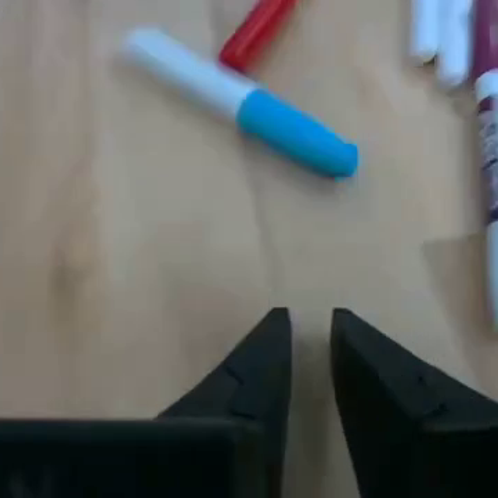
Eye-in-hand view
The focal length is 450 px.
Question: Give the up/down error between the gripper's forward axis and the blue-capped white marker at <240, 103>, measured in the wrist camera view.
[a] down: 5.2 cm
[b] up: 5.2 cm
Answer: b

Question: depth of the blue-capped white marker at <240, 103>
[a] 13.3 cm
[b] 22.9 cm
Answer: a

Question: Operator check: the blue-capped white marker at <240, 103> left or right of TCP?
[a] right
[b] left
Answer: b

